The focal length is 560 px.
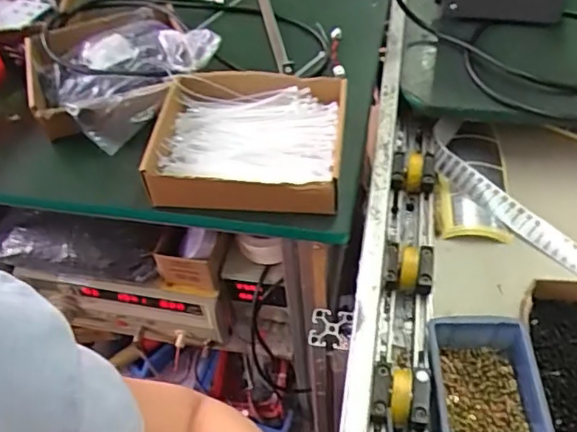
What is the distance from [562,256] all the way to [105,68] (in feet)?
2.02

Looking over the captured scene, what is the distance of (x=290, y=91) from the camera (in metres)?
0.69

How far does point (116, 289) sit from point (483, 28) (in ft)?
2.22

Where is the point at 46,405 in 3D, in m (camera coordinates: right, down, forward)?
(-0.096, 0.075, 0.222)

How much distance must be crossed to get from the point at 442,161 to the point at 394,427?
1.166 feet

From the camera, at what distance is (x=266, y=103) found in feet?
2.27

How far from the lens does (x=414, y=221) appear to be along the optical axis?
683mm

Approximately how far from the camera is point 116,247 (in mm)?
832

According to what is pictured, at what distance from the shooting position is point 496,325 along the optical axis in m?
0.55

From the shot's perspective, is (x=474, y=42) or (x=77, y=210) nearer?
(x=77, y=210)

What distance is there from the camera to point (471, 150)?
79.7cm

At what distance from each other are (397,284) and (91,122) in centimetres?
41.0

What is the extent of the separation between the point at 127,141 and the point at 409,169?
0.36 meters

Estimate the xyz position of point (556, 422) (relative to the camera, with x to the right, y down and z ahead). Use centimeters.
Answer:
(24.3, 18.8, 51.0)

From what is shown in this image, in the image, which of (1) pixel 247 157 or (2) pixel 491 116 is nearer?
(1) pixel 247 157

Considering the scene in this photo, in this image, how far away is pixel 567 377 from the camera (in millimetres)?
547

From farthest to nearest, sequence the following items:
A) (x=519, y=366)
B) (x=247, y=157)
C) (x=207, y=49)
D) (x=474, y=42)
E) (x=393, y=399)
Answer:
(x=474, y=42) → (x=207, y=49) → (x=247, y=157) → (x=519, y=366) → (x=393, y=399)

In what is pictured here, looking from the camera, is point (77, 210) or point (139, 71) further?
point (139, 71)

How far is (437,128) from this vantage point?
781mm

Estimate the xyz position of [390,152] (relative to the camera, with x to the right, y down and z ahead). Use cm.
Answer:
(12.4, -7.7, 68.2)

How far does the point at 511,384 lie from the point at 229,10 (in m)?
0.67

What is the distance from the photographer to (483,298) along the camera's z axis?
629 mm

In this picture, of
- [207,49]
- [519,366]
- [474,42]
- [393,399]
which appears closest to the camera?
[393,399]
